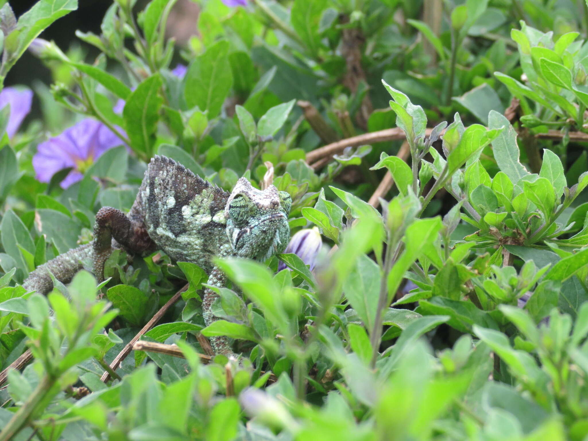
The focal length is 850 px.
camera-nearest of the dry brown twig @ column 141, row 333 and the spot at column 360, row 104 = dry brown twig @ column 141, row 333
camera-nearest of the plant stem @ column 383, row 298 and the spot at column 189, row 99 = plant stem @ column 383, row 298
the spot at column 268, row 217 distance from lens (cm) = 41.8
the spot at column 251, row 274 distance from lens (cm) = 29.7
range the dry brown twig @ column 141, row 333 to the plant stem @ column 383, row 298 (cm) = 15.2
